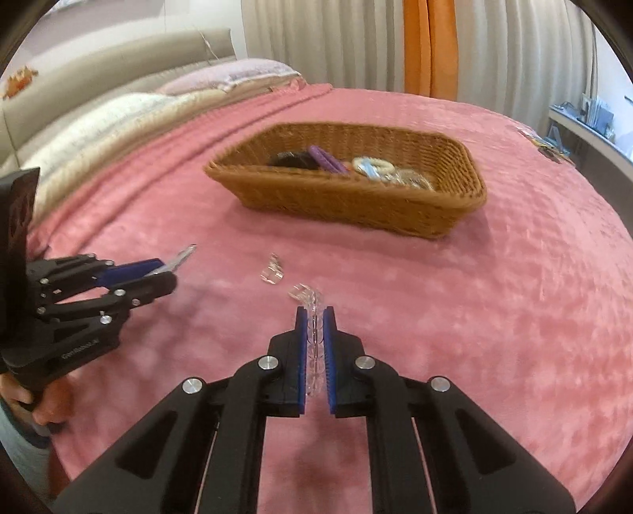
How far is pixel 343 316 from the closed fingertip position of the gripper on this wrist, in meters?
0.04

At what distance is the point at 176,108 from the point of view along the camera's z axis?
569mm

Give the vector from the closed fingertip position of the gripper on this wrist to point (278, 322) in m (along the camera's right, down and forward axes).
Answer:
(-0.027, 0.010, 0.037)

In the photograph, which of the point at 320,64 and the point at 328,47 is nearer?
the point at 328,47

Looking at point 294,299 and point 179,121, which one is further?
point 179,121

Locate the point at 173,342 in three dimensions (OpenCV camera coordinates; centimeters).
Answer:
(-10.9, 6.5, 15.6)

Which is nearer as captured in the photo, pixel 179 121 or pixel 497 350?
pixel 497 350

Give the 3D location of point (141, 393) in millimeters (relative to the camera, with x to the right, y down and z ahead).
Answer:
(-128, 100, 123)

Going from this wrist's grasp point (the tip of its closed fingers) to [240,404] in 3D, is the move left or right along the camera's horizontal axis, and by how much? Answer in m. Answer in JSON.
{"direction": "left", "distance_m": 0.023}

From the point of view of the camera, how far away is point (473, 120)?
2.067 ft

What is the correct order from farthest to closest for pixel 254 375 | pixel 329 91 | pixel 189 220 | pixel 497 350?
pixel 329 91
pixel 189 220
pixel 497 350
pixel 254 375

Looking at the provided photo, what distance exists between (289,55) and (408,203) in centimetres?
221.1

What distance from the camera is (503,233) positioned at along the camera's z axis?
0.21 m

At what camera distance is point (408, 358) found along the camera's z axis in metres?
0.14

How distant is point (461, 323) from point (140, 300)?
225mm

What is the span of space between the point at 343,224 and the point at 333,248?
3.6 cm

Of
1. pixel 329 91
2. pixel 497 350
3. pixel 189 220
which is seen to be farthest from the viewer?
pixel 329 91

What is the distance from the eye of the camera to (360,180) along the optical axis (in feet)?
0.59

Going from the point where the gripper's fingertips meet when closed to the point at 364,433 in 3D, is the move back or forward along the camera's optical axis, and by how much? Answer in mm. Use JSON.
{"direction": "back", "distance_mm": 22}

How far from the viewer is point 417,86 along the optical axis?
141.7 cm

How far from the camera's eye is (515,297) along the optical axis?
0.507 ft

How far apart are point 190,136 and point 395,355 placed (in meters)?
0.72

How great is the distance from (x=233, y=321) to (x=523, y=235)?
0.31m

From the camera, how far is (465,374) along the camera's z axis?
0.12 meters

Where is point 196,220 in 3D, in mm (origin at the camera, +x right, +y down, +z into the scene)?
(-146, -45, 272)

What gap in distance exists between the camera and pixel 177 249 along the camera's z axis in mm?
235

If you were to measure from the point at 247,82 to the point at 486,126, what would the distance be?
0.95m
